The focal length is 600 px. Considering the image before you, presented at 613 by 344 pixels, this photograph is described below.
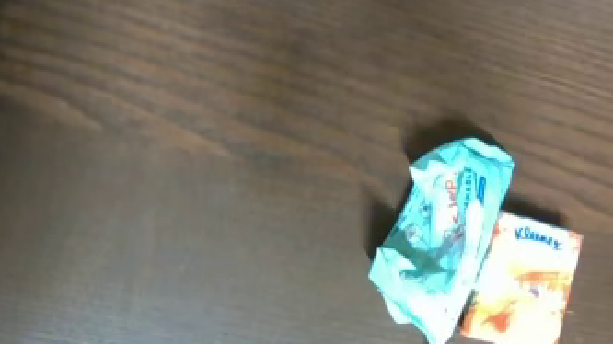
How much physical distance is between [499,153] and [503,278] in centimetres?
7.0

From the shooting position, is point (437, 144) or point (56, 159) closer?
point (56, 159)

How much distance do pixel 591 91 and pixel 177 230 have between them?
27.2 centimetres

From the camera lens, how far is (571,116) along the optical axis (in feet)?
1.215

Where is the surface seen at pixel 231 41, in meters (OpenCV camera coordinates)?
(-0.043, -0.076, 0.357)

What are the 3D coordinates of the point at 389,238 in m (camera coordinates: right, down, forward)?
(0.045, 0.036, 0.317)

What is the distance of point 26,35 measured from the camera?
0.345 m

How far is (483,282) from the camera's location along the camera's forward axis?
12.54 inches

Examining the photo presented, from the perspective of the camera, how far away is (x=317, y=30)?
1.190 feet

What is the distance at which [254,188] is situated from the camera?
13.56 inches

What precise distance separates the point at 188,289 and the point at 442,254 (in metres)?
0.140

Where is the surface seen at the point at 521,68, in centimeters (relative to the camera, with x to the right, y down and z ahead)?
(13.7, -6.5, 37.2)

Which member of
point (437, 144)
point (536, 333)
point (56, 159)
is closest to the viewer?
point (536, 333)

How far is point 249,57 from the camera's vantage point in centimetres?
35.6

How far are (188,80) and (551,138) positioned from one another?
224 mm

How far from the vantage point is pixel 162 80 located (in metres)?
0.349

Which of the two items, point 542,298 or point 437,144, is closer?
point 542,298

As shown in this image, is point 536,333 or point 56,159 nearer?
point 536,333

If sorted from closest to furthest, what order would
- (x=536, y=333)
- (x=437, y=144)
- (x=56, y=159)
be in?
1. (x=536, y=333)
2. (x=56, y=159)
3. (x=437, y=144)

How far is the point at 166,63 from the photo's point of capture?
1.151 ft

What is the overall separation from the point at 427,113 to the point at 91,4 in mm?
204

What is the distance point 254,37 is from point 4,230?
173 mm

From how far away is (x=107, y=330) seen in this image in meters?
0.325
